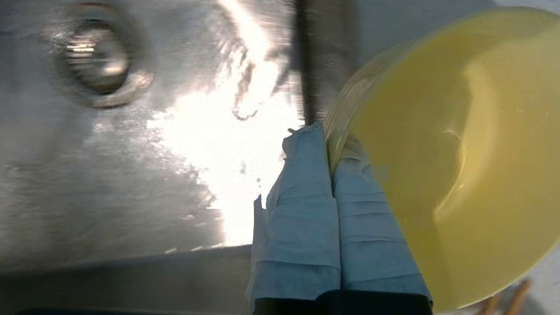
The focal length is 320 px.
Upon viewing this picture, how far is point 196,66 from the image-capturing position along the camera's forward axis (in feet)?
1.309

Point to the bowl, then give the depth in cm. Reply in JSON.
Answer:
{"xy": [498, 148], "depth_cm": 15.8}

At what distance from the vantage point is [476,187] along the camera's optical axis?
0.166m

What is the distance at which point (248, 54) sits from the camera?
1.291 ft

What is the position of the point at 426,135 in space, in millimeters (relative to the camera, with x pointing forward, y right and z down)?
(162, 75, -11)

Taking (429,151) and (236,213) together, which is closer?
(429,151)

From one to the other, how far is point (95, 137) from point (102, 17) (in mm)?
145

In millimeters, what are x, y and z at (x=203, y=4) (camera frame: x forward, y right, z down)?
(381, -89, -179)

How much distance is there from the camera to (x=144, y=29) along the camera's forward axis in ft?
1.270

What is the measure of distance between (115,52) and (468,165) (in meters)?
0.395

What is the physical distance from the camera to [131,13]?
382 mm

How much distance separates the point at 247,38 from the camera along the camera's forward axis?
0.389 meters

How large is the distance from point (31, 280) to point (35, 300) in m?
0.039

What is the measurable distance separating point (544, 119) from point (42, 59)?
48.3 cm

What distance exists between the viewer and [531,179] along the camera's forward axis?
0.151 meters

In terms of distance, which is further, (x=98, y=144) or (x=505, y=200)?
(x=98, y=144)

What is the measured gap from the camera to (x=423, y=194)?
0.170 m
